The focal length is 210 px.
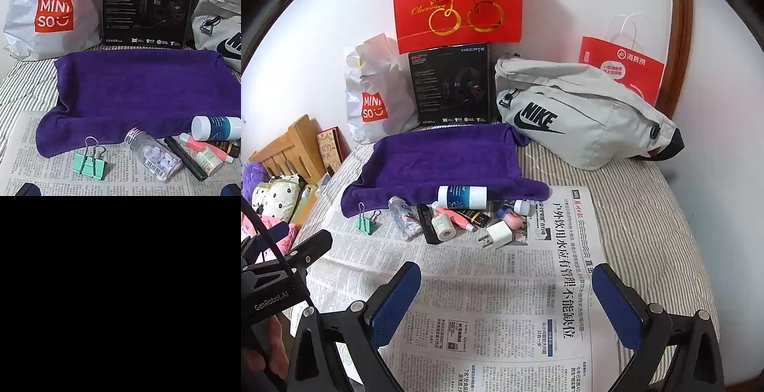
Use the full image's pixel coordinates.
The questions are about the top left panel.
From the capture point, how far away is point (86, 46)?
52.1 centimetres

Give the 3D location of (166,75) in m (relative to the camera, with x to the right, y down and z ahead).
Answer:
(0.095, -0.049, 0.437)

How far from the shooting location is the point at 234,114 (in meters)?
0.303

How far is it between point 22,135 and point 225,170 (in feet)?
1.037

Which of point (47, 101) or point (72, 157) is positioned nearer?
point (72, 157)

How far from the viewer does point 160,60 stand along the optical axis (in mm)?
459

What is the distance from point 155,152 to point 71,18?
0.320 m

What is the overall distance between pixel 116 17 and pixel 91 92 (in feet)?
0.715

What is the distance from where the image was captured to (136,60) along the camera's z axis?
45.6cm

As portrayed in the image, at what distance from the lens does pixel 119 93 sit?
1.276 feet

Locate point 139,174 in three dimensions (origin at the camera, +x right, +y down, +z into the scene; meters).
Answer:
(0.025, 0.100, 0.268)

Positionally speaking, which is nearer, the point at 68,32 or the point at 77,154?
the point at 77,154

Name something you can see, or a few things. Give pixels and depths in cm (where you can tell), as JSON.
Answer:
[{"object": "black headset box", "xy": [146, 4], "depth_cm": 47.2}, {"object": "white shopping bag", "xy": [45, 1], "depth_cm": 40.1}, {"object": "clear pill bottle", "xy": [155, 154]}, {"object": "white-and-blue bottle", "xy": [218, 127], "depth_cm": 27.5}, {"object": "purple towel", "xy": [145, 88], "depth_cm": 40.1}, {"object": "black pen-like stick", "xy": [184, 159], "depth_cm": 26.7}]

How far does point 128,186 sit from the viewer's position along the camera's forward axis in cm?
25.4

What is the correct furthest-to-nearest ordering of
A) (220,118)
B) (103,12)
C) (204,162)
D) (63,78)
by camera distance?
(103,12) > (63,78) > (220,118) > (204,162)

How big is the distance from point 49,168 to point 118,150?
0.339ft

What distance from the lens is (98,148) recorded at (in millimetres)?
302

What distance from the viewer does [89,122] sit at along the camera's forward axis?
29.3 centimetres
